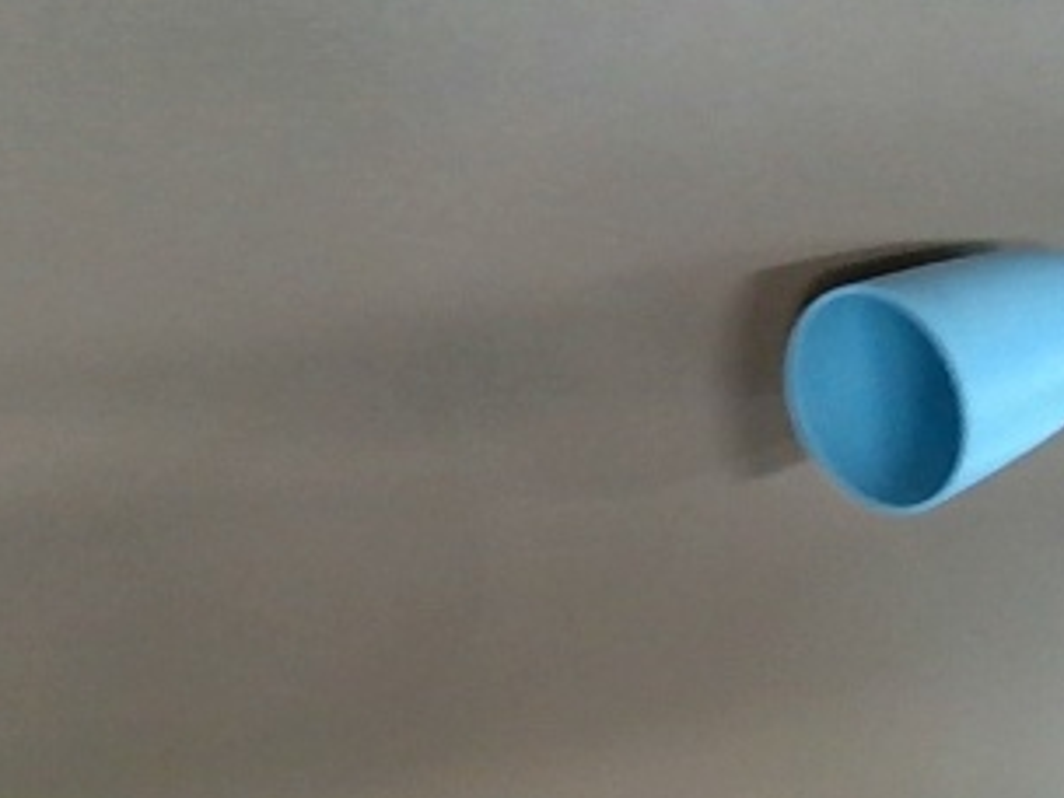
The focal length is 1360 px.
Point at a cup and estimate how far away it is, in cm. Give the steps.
Position in the image: (904, 362)
Edges: (937, 265), (989, 472)
Size in pixels = √((989 - 937)² + (472 - 265)²) = 213 px
Physical size ≈ 6.9 cm
Distance from the camera = focal length · physical size / size in pixels = 1360 · 6.9 / 213 = 44.1 cm
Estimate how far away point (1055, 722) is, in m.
0.65
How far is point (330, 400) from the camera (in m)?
0.39
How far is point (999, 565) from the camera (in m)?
0.58
